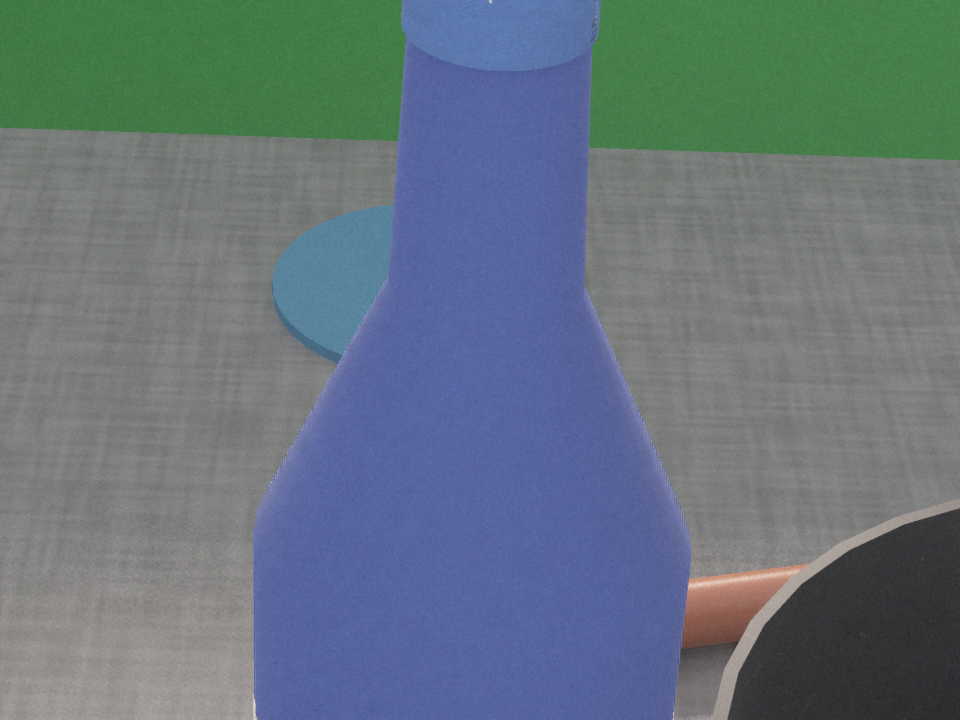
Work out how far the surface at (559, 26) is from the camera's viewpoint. 375 mm
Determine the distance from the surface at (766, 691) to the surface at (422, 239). 193 mm
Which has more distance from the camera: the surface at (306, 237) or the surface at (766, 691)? The surface at (306, 237)
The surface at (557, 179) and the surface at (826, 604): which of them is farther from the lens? The surface at (826, 604)
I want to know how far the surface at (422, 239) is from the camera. 397 mm
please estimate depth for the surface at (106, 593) 716 mm
